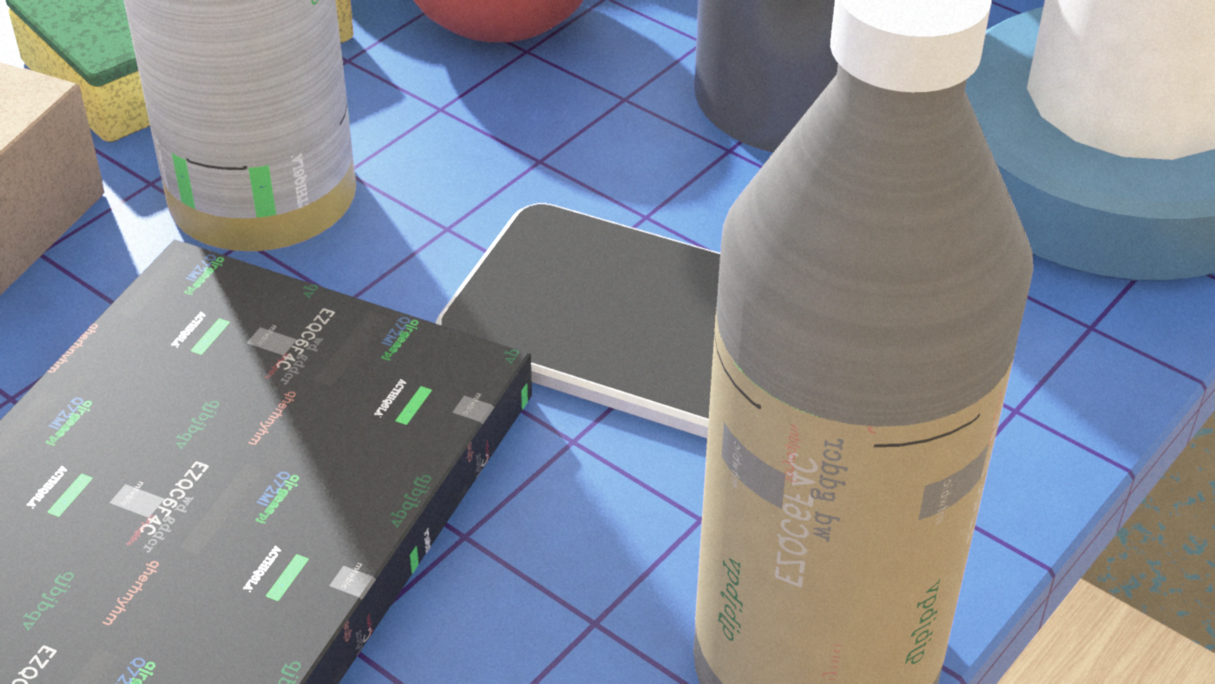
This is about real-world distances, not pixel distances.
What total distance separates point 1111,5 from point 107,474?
345 millimetres

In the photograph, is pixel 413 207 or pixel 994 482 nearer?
pixel 994 482

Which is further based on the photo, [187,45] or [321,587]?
[187,45]

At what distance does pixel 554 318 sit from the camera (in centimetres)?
58.6

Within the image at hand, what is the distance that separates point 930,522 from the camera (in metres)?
0.414

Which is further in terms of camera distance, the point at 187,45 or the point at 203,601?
the point at 187,45

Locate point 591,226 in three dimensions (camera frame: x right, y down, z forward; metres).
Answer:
(-0.006, -0.040, 0.620)

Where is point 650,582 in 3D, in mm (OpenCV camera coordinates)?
(12, 70, 518)

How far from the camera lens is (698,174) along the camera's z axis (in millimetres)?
655

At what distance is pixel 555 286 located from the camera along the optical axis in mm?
598

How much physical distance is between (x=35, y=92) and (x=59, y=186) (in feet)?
0.108

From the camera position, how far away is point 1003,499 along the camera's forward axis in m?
0.542

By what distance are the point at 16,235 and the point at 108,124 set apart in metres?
0.073

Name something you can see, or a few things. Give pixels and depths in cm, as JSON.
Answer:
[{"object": "bottle", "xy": [859, 365], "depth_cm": 37.4}]

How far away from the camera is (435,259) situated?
620 millimetres

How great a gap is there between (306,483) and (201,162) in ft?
0.449

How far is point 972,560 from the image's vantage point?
0.525m

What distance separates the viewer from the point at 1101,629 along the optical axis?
5.354ft
